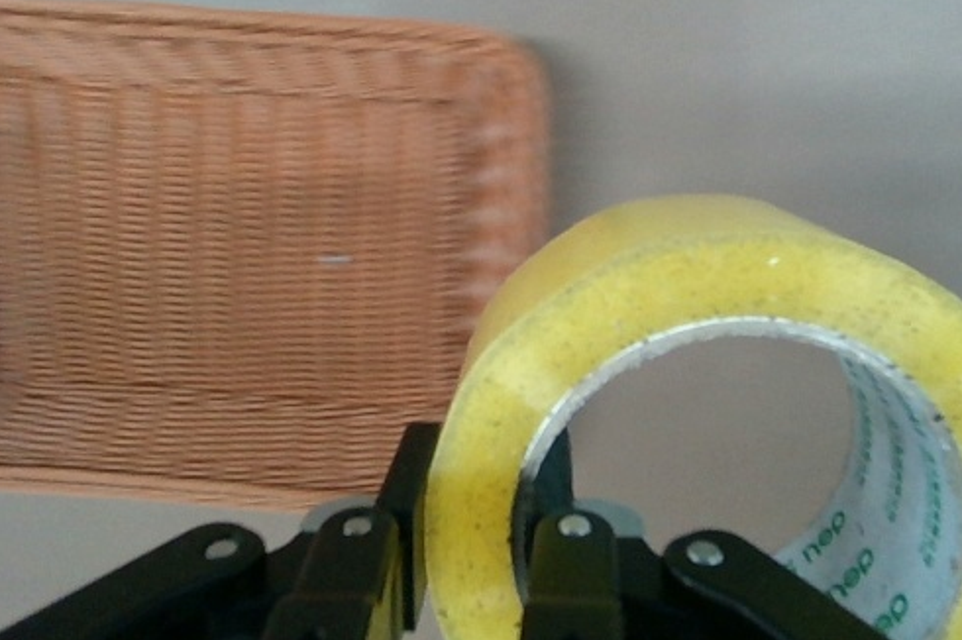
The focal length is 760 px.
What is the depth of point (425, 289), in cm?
42.0
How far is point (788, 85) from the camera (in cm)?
40.1
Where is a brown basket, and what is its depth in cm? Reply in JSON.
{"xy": [209, 240], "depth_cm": 41.7}
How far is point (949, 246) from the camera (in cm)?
41.5
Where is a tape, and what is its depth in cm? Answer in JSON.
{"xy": [939, 538], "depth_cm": 13.6}
